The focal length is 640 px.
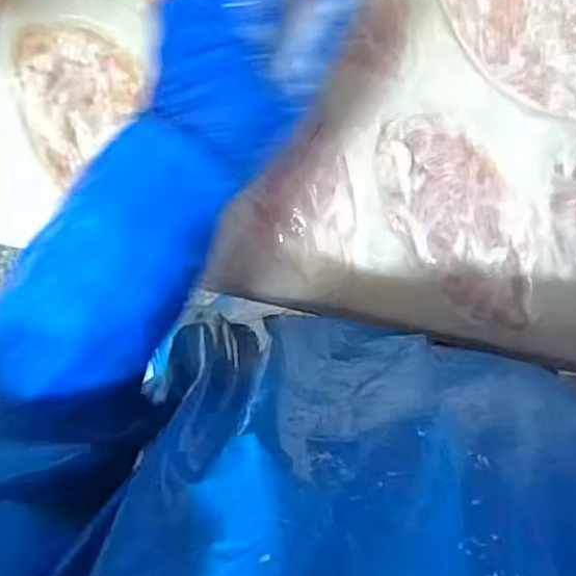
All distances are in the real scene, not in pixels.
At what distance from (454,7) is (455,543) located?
0.32 m

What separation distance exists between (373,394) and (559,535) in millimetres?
100

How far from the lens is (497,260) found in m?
0.39

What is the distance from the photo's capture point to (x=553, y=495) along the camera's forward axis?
207mm

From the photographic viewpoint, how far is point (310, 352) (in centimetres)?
33.1

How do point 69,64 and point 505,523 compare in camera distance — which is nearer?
point 505,523

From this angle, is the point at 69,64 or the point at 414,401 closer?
the point at 414,401

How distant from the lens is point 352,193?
0.40 metres

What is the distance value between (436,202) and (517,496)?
0.23 m

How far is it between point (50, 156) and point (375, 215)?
0.658 feet

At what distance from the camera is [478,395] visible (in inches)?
10.63

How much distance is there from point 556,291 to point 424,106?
5.67 inches

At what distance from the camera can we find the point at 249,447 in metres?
0.23

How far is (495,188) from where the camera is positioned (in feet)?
1.29

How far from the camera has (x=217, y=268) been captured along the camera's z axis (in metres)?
0.40

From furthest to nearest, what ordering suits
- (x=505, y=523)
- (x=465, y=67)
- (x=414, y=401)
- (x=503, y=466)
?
(x=465, y=67)
(x=414, y=401)
(x=503, y=466)
(x=505, y=523)

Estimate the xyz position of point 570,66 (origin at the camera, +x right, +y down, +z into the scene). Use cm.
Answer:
(17.6, -13.8, 38.0)

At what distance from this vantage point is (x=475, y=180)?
1.288 feet

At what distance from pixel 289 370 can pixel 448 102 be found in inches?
8.00

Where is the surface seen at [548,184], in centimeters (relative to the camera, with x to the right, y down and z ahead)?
(16.4, -6.5, 38.5)

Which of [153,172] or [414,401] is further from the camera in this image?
[153,172]

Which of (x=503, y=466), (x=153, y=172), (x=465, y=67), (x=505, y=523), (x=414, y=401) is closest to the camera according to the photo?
(x=505, y=523)

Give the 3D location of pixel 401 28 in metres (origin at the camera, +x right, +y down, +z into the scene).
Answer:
(0.072, -0.160, 0.389)
